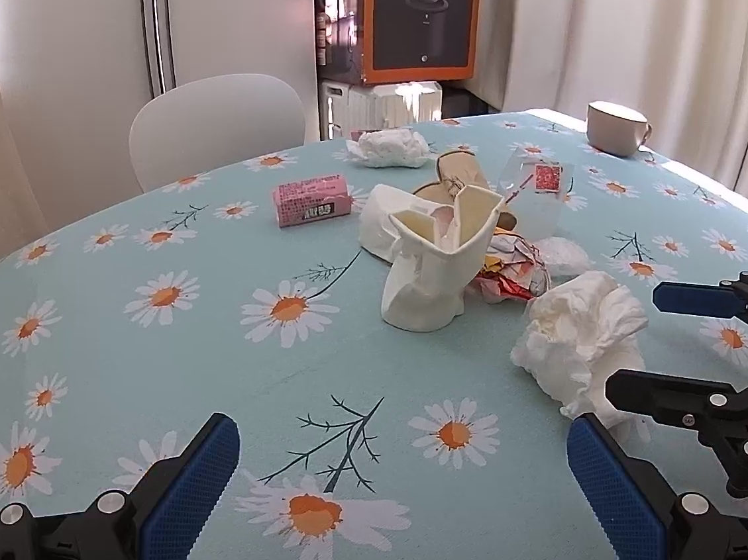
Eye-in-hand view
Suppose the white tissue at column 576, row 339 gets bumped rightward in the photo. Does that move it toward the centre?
no
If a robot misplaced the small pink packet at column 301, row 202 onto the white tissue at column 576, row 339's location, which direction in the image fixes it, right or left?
left
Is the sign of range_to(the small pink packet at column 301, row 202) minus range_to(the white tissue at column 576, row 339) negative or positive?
positive
